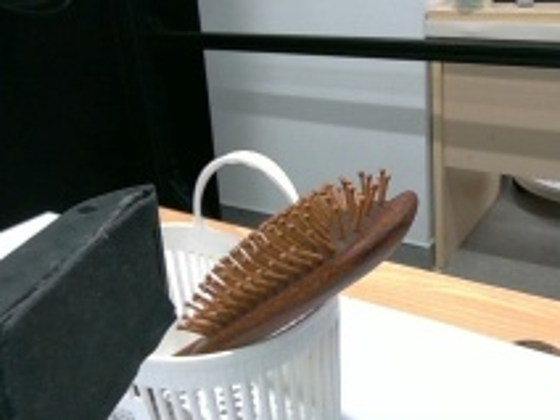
closer one (the point at (318, 310), the point at (326, 27)): the point at (318, 310)
the point at (99, 141) distance from lens: 168.9 cm
the point at (458, 283) depth estimate: 50.3 cm
